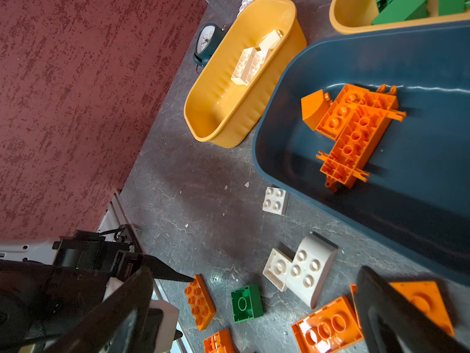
**offset fingertips→the green brick near x=246, y=302, gripper frame, all three axes
Measure in inches.**
0.2 inches to the left, 6.3 inches down and 3.6 inches forward, relative to the hand.

**Are you pointing at the yellow tray near x=211, y=117 closely enough that the miss is under 2 inches? Reply YES or NO.**
NO

**You're trying to reach the white block near x=314, y=255. Move left or right?**
Right, no doubt.

**Please estimate how far the yellow tray near x=211, y=117 lies ahead of the gripper tips along its pointing axis. Measure in inches.**
About 14.8 inches, forward only.

**How far forward of the tool tip is the white block near x=314, y=255, along the tool axis in inches?**
Roughly 3.6 inches.

